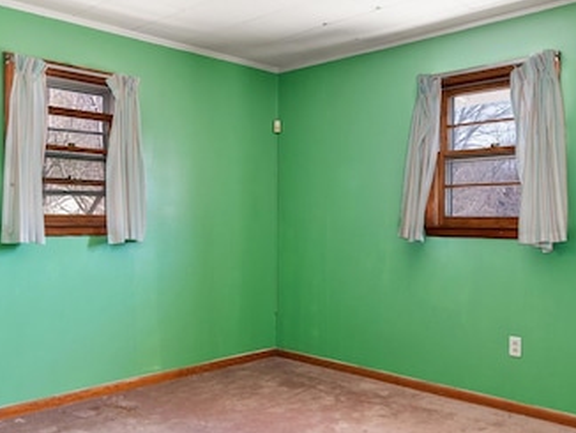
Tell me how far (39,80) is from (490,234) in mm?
3068

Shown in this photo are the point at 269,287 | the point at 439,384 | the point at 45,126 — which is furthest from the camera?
the point at 269,287

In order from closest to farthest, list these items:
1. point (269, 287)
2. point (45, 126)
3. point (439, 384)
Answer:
point (45, 126) → point (439, 384) → point (269, 287)

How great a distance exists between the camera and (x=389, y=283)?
14.7ft

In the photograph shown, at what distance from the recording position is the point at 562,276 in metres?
3.69

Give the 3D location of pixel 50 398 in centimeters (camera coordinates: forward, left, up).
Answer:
(370, 155, -118)

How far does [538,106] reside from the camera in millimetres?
3652

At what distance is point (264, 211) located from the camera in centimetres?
515

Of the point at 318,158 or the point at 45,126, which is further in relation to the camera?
the point at 318,158

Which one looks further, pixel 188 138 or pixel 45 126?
pixel 188 138

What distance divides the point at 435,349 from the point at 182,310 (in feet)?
6.19

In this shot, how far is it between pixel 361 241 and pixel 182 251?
1.40m

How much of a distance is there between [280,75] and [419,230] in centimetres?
202

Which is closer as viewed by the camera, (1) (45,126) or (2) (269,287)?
(1) (45,126)

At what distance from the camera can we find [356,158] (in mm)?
4686

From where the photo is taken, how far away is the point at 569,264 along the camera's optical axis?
366cm

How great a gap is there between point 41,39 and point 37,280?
61.3 inches

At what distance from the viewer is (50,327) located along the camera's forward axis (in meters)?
3.72

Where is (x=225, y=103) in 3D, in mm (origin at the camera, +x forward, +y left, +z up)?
(4826, 533, 941)

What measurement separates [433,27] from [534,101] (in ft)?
3.01

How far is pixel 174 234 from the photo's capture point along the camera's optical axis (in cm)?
445

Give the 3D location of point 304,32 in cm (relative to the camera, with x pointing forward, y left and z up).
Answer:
(422, -11, 133)

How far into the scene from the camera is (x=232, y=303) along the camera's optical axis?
16.0 ft
